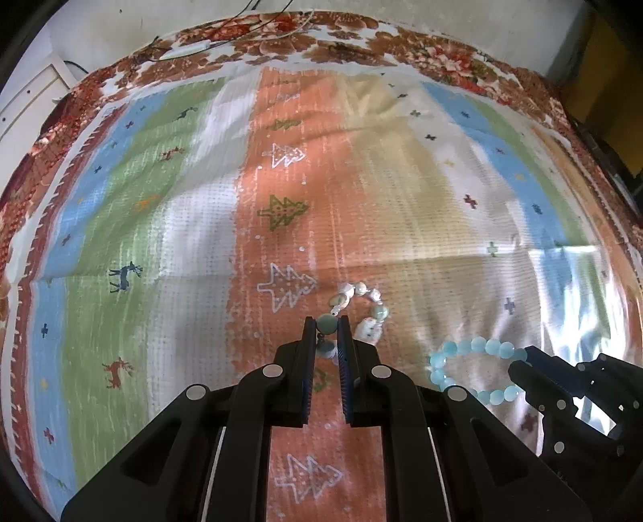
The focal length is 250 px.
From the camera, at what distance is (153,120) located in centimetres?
26.3

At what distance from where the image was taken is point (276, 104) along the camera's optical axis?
0.911ft

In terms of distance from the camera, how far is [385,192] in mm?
220

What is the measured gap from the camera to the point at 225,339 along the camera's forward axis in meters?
0.15

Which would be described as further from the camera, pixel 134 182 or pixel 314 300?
pixel 134 182

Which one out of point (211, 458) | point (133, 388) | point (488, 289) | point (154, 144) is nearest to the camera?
point (211, 458)

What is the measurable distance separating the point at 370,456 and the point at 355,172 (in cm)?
23.9

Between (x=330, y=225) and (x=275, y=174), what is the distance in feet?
0.25

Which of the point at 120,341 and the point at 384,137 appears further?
the point at 384,137

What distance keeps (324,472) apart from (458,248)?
20.5 centimetres

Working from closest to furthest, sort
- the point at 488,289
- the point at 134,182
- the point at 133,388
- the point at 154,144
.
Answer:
the point at 133,388
the point at 488,289
the point at 134,182
the point at 154,144

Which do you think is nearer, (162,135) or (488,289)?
(488,289)

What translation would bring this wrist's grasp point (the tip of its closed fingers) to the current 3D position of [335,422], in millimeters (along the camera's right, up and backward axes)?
(6, -65, -3)

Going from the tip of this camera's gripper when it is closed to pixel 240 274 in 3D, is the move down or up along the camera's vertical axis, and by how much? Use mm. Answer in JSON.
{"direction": "up", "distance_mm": 28}

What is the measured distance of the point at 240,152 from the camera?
231mm

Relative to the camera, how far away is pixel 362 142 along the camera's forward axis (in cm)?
25.4

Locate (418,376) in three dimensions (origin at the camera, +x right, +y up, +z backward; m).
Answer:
(0.064, -0.077, -0.150)

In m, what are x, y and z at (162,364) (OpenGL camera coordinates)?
(-0.114, -0.070, -0.134)

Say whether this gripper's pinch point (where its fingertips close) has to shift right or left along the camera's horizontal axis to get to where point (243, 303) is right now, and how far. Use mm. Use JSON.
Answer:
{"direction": "left", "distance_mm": 57}

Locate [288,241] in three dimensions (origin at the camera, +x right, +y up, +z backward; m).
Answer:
(-0.029, 0.018, -0.189)

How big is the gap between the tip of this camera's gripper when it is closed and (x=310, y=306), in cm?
4.0

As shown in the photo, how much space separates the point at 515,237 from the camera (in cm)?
21.0

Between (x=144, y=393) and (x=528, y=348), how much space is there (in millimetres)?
267

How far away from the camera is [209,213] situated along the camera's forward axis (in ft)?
0.63

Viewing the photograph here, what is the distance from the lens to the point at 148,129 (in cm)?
25.3

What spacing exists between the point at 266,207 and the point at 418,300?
14.5 centimetres

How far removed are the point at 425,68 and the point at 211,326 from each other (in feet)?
2.22
